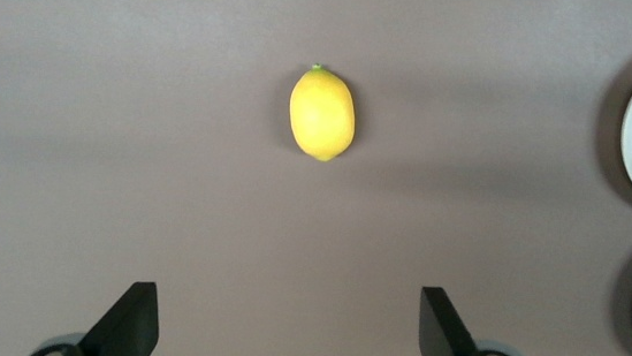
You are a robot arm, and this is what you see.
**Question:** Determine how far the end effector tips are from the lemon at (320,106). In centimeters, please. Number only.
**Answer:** 26.6

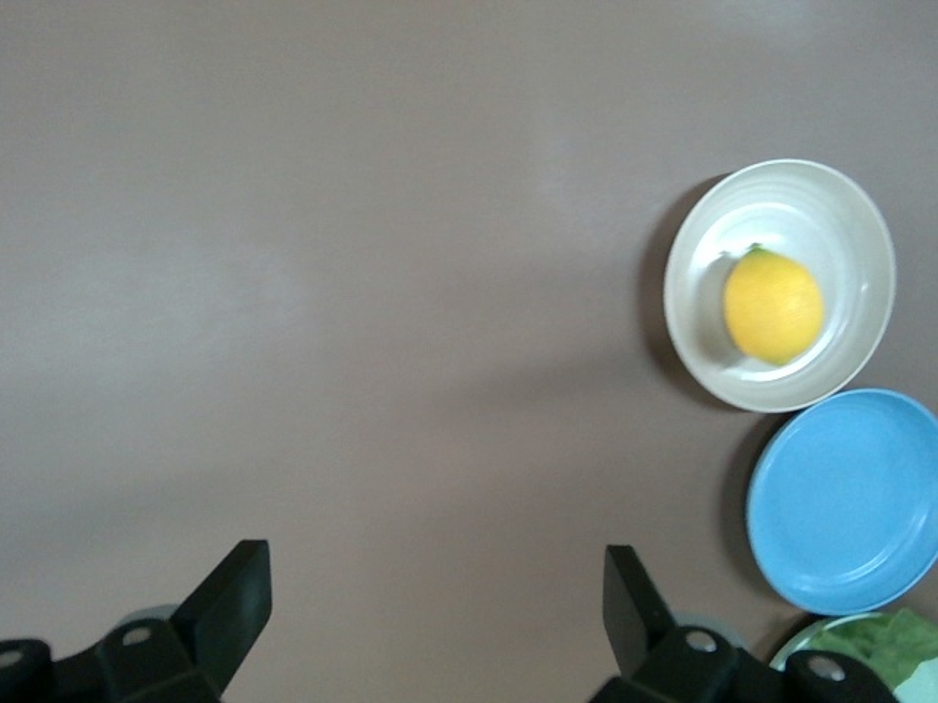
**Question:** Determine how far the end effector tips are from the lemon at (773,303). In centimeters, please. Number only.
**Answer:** 34.9

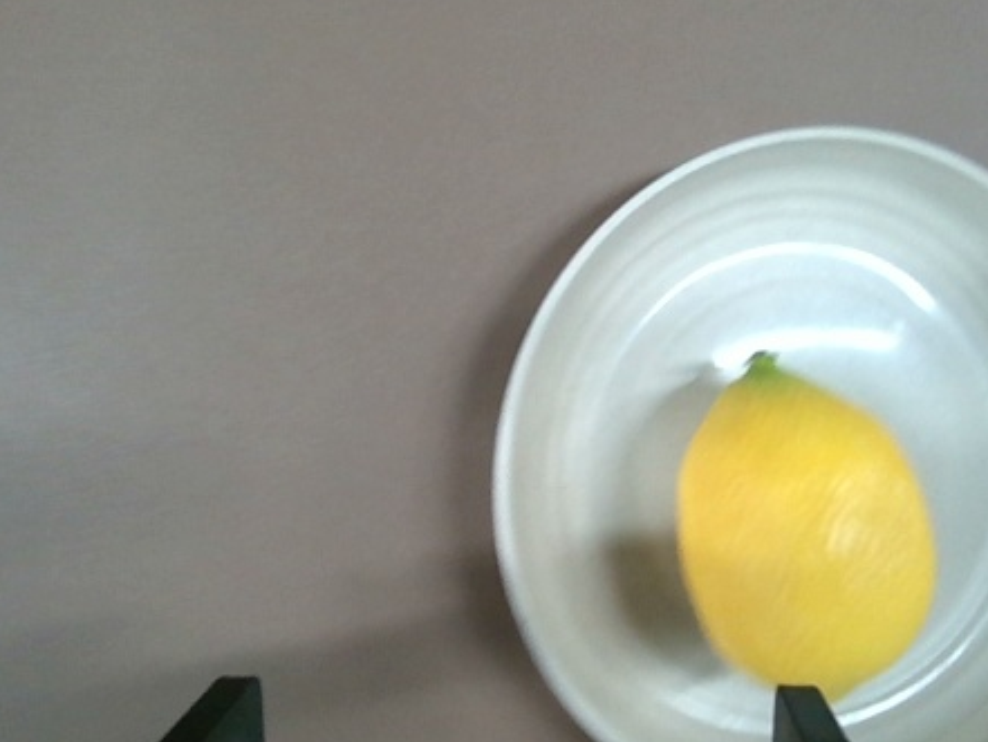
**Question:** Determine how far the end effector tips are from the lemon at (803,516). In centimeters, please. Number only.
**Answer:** 8.7

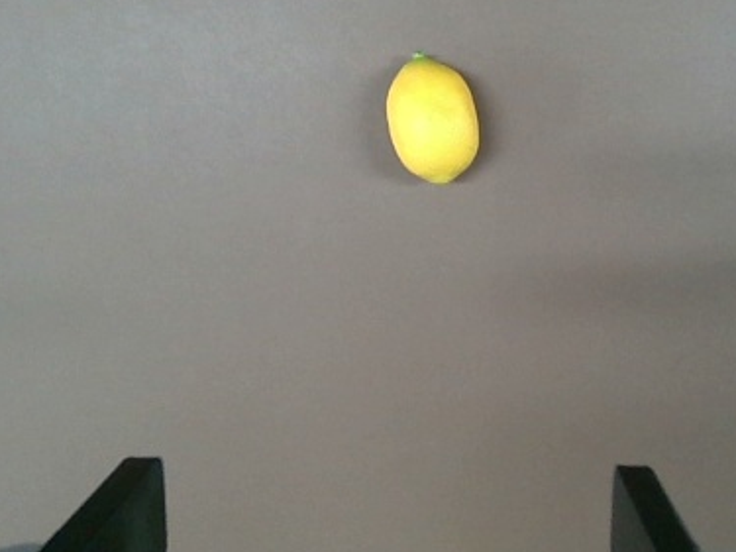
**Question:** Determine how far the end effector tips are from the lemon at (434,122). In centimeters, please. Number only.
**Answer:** 37.4

